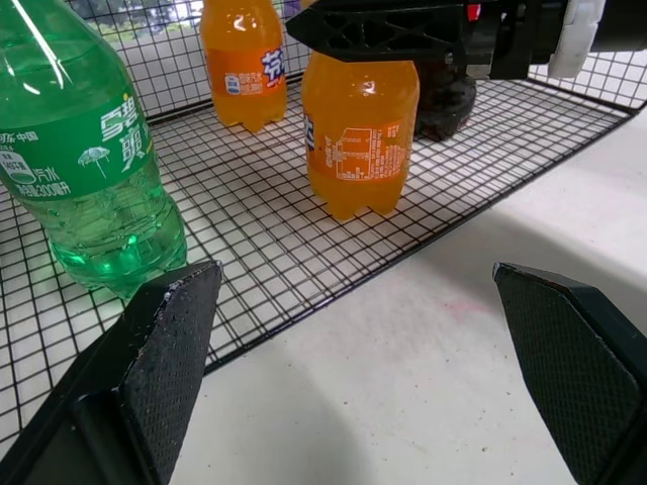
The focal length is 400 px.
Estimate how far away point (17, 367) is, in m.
0.176
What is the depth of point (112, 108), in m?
0.148
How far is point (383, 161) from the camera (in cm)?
21.3
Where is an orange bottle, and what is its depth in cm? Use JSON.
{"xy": [360, 105], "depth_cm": 19.4}
